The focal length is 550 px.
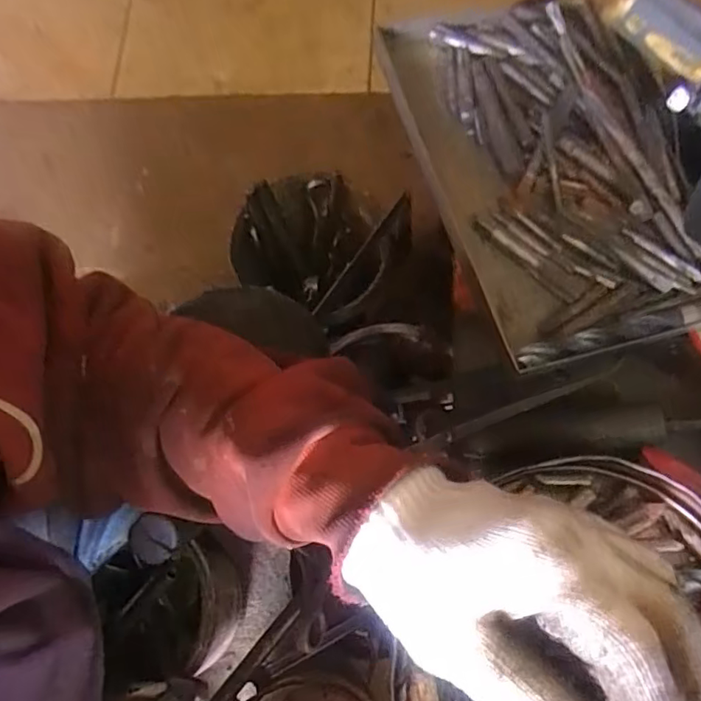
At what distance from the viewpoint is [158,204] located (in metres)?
0.94

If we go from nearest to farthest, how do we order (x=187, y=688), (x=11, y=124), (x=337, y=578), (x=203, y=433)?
(x=337, y=578), (x=203, y=433), (x=187, y=688), (x=11, y=124)

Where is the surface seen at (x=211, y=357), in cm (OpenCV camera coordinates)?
(-7.4, 0.7, 31.2)

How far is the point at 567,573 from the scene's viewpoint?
180 millimetres

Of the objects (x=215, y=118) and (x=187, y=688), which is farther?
(x=215, y=118)

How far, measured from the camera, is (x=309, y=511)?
0.796 ft

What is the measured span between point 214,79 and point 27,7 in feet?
0.91

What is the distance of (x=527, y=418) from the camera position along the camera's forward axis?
0.38 m

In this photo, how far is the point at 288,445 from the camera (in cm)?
24.9

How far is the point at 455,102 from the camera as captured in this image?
37.6 cm

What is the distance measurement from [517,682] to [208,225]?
2.877ft

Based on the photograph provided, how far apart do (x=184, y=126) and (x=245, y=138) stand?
0.09 metres

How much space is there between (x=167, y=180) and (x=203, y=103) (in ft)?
0.41

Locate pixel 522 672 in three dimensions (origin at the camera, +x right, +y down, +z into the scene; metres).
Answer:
(0.064, 0.119, 0.184)

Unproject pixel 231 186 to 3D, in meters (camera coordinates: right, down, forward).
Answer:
(-0.178, -0.242, 0.925)

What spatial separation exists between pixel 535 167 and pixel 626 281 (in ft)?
0.30

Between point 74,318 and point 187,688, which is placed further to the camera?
point 187,688

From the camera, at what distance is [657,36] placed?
340 millimetres

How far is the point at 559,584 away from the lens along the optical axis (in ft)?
0.59

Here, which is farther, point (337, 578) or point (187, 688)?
point (187, 688)

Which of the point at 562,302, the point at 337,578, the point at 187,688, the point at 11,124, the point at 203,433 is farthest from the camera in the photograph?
the point at 11,124

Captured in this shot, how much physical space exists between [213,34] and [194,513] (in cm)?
86.1

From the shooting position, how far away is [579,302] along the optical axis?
332 millimetres
